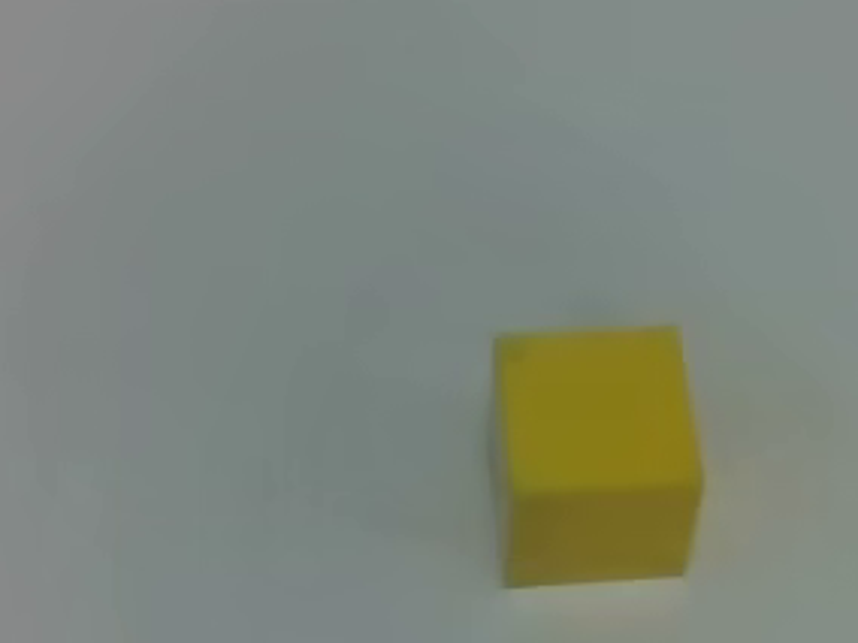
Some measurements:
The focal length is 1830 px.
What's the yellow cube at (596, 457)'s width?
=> 4.1cm
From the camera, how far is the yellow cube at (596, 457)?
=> 36.2cm
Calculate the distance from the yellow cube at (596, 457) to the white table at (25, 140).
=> 17.7cm
